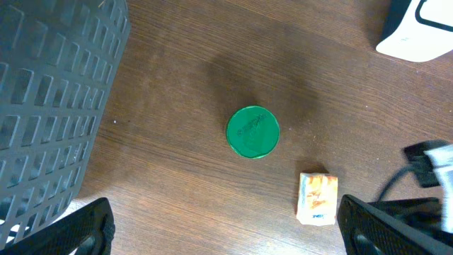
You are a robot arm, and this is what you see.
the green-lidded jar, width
2.6 inches

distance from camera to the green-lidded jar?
11.3 inches

